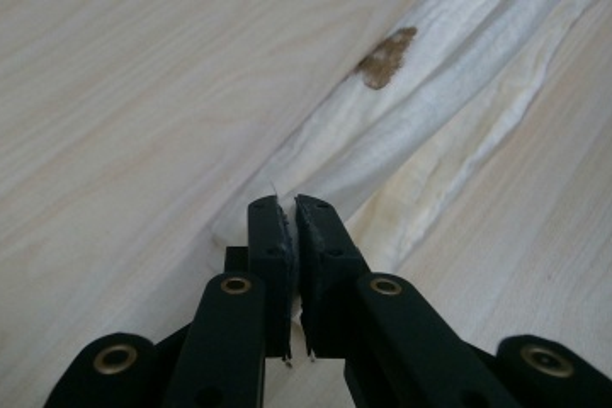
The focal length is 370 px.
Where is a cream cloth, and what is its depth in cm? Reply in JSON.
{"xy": [388, 148], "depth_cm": 16.1}
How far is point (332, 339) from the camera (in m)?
0.079
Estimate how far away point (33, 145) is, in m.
0.179
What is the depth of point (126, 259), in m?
0.153
